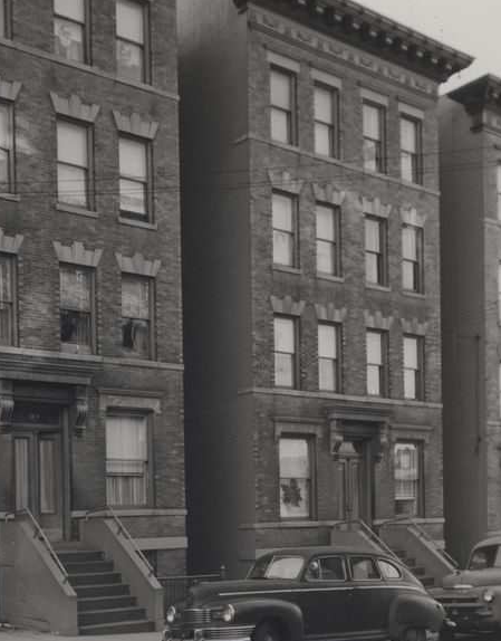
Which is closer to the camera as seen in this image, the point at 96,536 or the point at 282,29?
the point at 96,536

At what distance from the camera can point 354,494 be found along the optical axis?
104 ft

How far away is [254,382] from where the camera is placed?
94.1ft

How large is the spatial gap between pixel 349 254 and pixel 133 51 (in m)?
8.56

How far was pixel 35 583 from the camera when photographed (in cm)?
2161

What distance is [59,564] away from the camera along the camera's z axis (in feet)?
71.1

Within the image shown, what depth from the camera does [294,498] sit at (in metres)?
29.6

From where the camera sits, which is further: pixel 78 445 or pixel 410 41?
pixel 410 41

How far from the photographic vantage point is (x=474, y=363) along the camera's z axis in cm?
3536

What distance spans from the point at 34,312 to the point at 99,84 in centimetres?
534

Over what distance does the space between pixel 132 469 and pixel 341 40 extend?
1322 centimetres

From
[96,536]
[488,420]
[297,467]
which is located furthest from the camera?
[488,420]

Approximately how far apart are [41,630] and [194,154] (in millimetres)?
13549

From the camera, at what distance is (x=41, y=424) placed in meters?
24.0

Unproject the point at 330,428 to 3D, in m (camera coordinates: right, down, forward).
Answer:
(2.04, 2.74, 30.46)

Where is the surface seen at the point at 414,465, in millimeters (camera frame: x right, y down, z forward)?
(4558, 4014, 33411)

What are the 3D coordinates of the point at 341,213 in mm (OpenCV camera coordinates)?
(2429, -2836, 31378)

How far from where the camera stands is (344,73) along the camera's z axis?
3164 centimetres

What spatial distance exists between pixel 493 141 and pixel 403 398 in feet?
28.5

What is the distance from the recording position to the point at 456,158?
36.3m

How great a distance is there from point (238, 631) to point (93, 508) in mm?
8235

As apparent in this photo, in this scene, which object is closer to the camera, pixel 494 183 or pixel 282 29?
pixel 282 29

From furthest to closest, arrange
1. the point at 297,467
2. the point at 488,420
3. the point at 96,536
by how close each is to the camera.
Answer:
the point at 488,420
the point at 297,467
the point at 96,536
